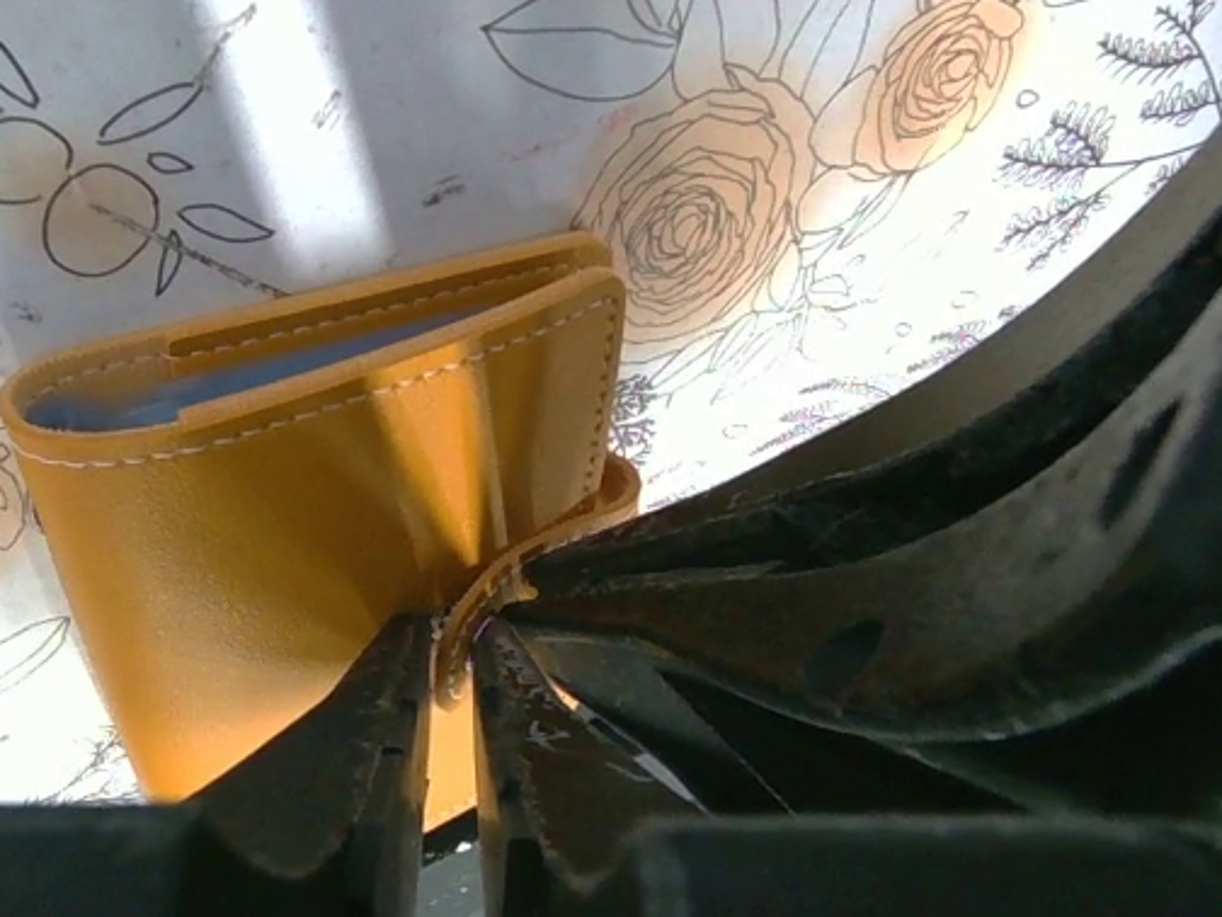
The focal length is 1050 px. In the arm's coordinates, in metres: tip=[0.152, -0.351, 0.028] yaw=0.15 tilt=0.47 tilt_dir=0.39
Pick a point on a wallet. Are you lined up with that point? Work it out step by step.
Wallet: pixel (309, 457)
Going straight down, the gripper lands at: (394, 550)
Error right in the picture ~ -0.016 m
Error up in the picture ~ 0.040 m
Picture right, in the arm's axes = (cos(yaw), sin(yaw)) = (cos(0.15), sin(0.15)) = (0.989, 0.149)
Picture up, in the arm's axes = (-sin(yaw), cos(yaw)) = (-0.149, 0.989)
Move = error right * picture right + error up * picture up = -0.016 * (0.989, 0.149) + 0.040 * (-0.149, 0.989) = (-0.022, 0.037) m
New position = tip + move = (0.152, -0.351) + (-0.022, 0.037) = (0.130, -0.314) m
Length of the move = sqrt((-0.022)**2 + 0.037**2) = 0.043 m
Lined up (within 0.02 m)? 0.043 >= 0.02, so no
